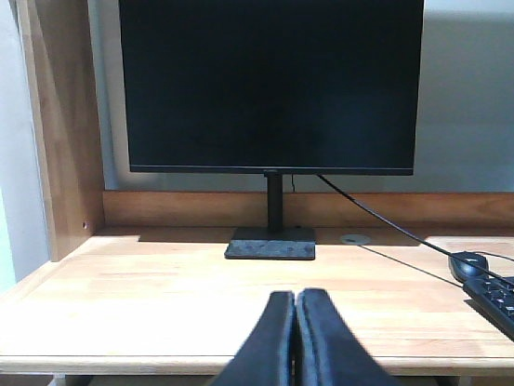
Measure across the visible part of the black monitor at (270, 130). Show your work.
True span ≈ 52.7 cm
Edges: (127, 130), (415, 130)
Apparent span = 415 - 127 = 288 px
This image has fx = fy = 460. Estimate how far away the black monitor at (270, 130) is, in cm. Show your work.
Depth = focal length * true span / apparent span = 460 * 52.7 / 288 = 84.2 cm
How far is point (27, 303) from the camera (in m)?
0.67
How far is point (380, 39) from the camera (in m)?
0.82
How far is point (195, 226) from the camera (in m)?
1.05
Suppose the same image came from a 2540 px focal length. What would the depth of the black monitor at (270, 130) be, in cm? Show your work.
Depth = focal length * true span / apparent span = 2540 * 52.7 / 288 = 464.8 cm
